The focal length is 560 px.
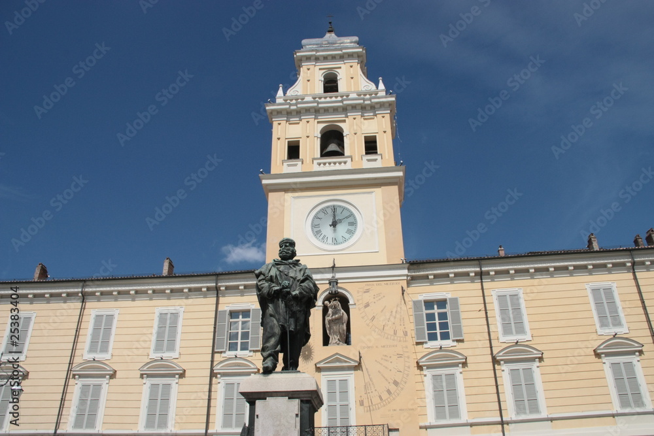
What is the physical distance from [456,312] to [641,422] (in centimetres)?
752

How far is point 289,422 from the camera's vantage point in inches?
314

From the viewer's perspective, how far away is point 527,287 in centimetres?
2345

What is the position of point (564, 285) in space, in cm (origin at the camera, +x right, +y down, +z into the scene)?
(990, 283, 2334)

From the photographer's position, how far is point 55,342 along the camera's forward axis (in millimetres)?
24297

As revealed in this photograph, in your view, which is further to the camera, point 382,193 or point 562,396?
point 382,193

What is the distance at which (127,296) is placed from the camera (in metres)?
25.2

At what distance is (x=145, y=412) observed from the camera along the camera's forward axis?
22.3 m

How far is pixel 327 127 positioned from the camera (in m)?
28.5

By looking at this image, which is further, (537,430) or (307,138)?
(307,138)

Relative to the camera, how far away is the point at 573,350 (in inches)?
863

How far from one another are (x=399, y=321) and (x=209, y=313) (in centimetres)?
817

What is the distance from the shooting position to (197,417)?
22000 mm

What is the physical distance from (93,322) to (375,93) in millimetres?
17437

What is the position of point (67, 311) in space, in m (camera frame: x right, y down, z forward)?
(-11.63, 4.19, 25.14)

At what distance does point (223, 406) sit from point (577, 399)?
44.5 ft

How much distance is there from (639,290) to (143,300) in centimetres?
2106

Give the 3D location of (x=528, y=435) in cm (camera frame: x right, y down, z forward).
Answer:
(730, 790, 2034)

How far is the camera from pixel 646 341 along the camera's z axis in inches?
859

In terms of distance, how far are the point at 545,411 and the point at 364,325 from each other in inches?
291
